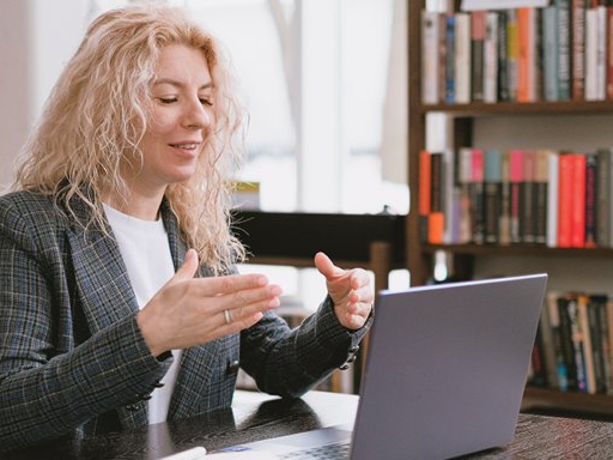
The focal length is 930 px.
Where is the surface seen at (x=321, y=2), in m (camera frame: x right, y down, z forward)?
(0.05, -0.81, 3.34)

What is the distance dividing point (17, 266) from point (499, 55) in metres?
1.72

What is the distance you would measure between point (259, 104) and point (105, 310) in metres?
2.22

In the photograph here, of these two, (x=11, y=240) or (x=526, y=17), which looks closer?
(x=11, y=240)

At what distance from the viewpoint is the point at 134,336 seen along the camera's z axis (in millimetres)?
1122

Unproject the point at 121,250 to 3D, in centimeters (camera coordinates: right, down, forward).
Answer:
(-29, 3, 147)

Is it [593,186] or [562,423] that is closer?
[562,423]

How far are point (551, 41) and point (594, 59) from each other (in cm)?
13

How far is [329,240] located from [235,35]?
1005 mm

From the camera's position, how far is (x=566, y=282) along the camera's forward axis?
2.83 meters

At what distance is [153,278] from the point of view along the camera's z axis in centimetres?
152

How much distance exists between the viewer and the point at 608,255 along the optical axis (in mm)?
2514

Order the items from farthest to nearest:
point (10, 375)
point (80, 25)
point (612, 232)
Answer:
point (80, 25) > point (612, 232) > point (10, 375)

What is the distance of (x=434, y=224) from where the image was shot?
2.76 m

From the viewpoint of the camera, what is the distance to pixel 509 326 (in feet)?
3.48

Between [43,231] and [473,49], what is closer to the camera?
[43,231]

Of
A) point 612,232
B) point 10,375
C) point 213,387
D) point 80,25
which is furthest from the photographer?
point 80,25

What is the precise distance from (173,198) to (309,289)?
1.85 metres

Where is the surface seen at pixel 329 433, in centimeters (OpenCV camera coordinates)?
(3, 26, 121)

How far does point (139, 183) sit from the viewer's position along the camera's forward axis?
1.51 m

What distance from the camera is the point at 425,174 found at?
2.76 metres

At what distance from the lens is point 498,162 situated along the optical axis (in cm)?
267

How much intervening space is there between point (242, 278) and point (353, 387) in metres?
1.99
